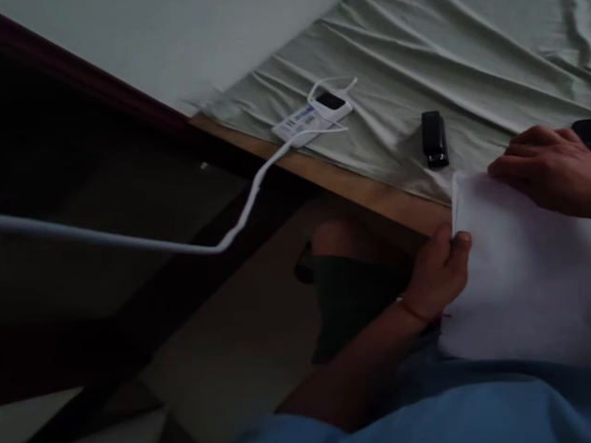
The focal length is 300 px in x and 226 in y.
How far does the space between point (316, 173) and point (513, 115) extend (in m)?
0.356

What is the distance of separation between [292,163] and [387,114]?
204 mm

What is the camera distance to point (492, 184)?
0.278 metres

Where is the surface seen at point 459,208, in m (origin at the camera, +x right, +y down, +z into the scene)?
(0.170, -0.017, 0.295)

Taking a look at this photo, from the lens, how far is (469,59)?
0.449 meters

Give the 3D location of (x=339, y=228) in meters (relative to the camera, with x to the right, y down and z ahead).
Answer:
(0.076, 0.020, 0.584)

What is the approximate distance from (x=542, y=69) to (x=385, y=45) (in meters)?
0.330

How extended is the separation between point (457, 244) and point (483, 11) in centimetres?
65.8

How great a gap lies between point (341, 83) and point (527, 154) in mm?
472

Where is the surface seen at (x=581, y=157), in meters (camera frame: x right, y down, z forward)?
(0.236, -0.073, 0.183)

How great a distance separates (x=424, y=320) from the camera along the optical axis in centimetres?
29.8

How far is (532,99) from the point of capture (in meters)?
0.361

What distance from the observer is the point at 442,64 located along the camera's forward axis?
476 millimetres

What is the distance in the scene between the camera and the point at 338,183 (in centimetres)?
50.7

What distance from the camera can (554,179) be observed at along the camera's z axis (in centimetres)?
18.9

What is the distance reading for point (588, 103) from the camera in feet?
1.012

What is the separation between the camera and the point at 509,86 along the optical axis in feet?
1.283
